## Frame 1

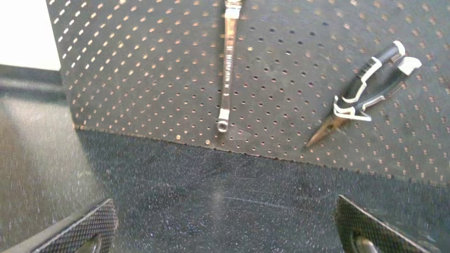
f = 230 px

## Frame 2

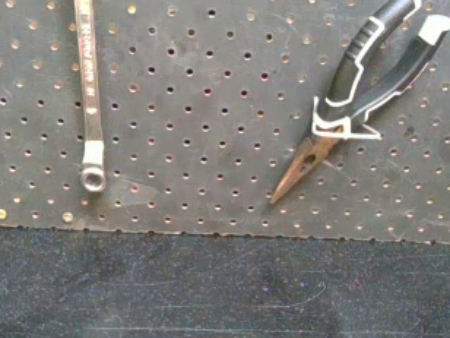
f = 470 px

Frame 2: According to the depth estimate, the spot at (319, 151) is 347 mm from the camera.
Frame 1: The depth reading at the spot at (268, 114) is 352 mm.
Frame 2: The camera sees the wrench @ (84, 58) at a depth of 315 mm.
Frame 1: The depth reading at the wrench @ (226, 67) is 324 mm.
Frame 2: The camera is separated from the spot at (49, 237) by 369 mm.
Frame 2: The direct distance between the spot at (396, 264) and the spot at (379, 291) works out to 40 mm.
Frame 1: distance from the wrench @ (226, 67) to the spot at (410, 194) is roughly 326 mm
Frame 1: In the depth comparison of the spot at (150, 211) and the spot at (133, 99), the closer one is the spot at (150, 211).
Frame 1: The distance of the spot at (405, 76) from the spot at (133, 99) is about 395 mm.
